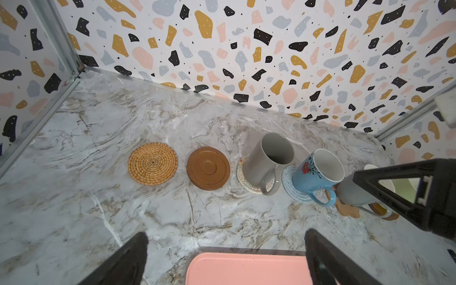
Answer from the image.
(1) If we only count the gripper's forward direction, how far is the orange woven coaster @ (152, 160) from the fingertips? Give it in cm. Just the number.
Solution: 27
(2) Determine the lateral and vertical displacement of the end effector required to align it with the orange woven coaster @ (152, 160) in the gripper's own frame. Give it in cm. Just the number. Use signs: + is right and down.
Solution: (-17, 10)
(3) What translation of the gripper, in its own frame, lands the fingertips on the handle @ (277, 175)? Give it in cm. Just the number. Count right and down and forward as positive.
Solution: (11, 10, 21)
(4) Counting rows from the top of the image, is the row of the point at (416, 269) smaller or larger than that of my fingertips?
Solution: larger
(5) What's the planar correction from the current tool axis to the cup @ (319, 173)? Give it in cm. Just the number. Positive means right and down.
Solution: (21, 11)
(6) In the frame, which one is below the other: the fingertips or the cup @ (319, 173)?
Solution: the fingertips
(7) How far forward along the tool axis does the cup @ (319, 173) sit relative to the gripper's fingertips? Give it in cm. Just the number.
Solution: 23
